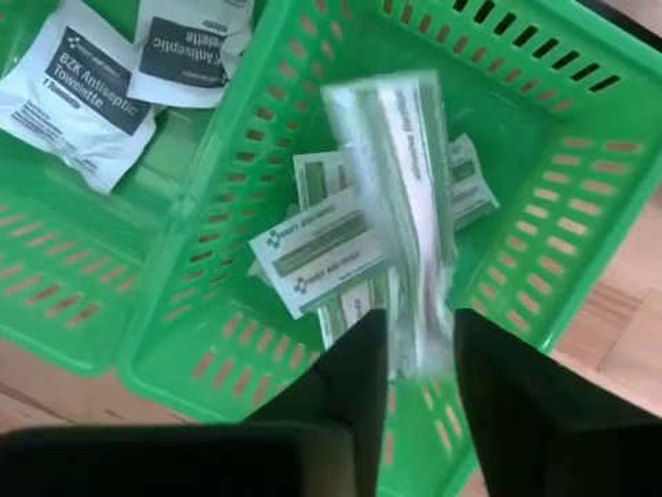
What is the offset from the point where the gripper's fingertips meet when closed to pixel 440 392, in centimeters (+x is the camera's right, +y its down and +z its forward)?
(2.0, 3.8, 6.3)

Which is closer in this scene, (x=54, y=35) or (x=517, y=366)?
(x=517, y=366)

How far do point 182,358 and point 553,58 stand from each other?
5.92 inches

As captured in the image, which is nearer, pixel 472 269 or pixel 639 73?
pixel 639 73

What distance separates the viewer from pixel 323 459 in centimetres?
4.1

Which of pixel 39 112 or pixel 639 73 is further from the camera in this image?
pixel 39 112

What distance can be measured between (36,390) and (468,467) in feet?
0.634

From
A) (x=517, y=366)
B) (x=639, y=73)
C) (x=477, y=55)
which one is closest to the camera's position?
(x=517, y=366)

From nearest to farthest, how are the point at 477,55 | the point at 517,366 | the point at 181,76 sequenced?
the point at 517,366 < the point at 477,55 < the point at 181,76

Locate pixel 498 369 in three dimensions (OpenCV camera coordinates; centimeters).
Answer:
(2.8, 2.0, 7.1)

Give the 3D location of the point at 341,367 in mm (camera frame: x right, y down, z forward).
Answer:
(2, 19, 73)

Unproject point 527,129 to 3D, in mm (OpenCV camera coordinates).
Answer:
(77, -47, 166)

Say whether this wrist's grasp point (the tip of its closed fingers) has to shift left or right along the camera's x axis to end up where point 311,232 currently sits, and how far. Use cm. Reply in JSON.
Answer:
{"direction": "left", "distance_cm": 3.0}

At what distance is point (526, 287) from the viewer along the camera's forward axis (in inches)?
5.67

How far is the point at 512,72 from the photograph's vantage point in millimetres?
148

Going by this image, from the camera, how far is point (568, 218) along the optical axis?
13.8cm

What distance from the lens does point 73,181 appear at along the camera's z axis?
7.42 inches

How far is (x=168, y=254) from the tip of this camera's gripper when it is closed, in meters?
0.075

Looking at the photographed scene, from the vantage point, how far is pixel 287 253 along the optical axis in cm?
16.2

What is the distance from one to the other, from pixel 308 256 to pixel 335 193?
0.98 inches

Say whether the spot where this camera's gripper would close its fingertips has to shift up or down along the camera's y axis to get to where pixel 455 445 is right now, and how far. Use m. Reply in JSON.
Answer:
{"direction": "down", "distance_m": 0.050}

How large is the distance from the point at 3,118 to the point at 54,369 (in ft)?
0.358

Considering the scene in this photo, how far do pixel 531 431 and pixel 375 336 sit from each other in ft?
0.112

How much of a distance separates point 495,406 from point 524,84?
4.85 inches

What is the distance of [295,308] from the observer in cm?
16.5

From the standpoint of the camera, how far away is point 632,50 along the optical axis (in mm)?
108

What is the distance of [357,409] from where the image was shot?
6.2cm
